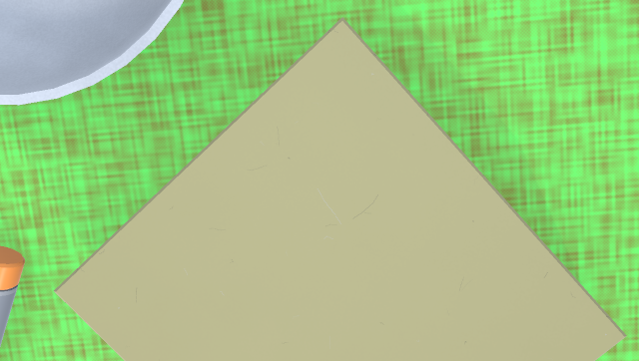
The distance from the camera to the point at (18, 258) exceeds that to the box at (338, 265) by 3 cm.
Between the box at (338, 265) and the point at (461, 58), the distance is 8 cm.
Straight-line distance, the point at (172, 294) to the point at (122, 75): 8 cm.
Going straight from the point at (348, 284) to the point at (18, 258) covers 12 cm.
